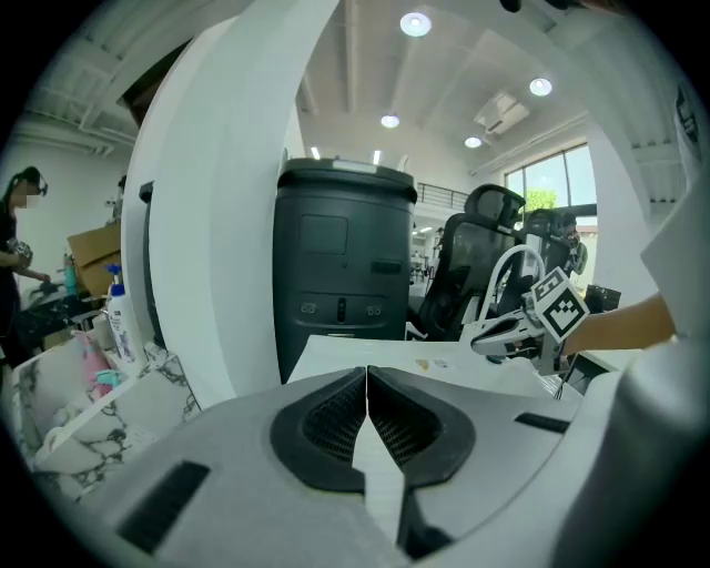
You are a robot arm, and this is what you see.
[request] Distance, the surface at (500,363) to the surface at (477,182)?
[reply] 7.963 meters
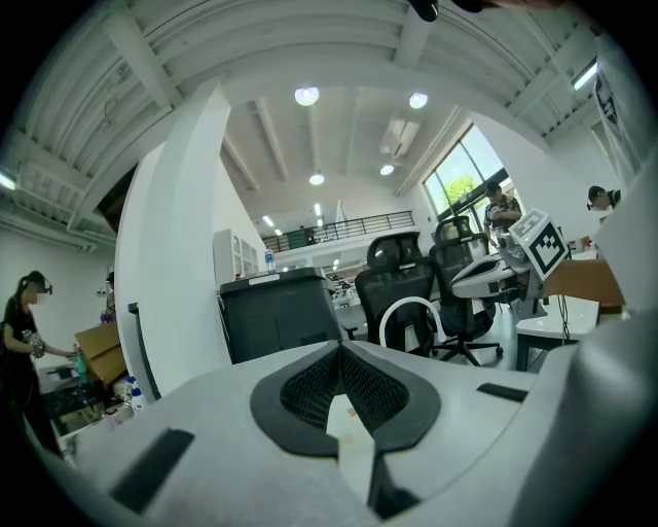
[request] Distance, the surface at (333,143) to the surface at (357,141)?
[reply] 0.884 meters
